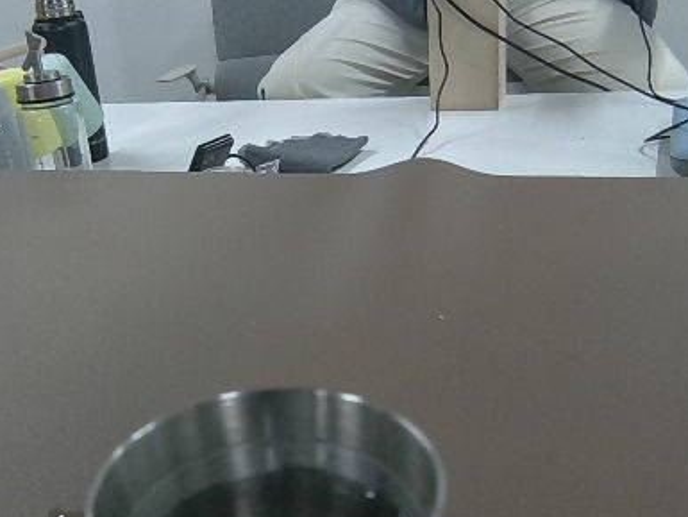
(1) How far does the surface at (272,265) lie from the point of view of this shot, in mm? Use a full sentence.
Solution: Seen from the camera, the surface at (272,265) lies at a depth of 465mm.
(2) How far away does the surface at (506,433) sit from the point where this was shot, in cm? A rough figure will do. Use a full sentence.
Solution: From the lens, the surface at (506,433) is about 31cm away.
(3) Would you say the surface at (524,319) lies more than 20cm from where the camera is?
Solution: Yes.
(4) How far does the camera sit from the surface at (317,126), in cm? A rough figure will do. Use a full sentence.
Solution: In camera coordinates, the surface at (317,126) has a depth of 116cm.
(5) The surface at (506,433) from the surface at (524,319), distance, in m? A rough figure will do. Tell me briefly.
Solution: Straight-line distance, the surface at (506,433) to the surface at (524,319): 0.09m.
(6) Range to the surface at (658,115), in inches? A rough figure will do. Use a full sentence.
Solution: The surface at (658,115) sits 42in from the camera.
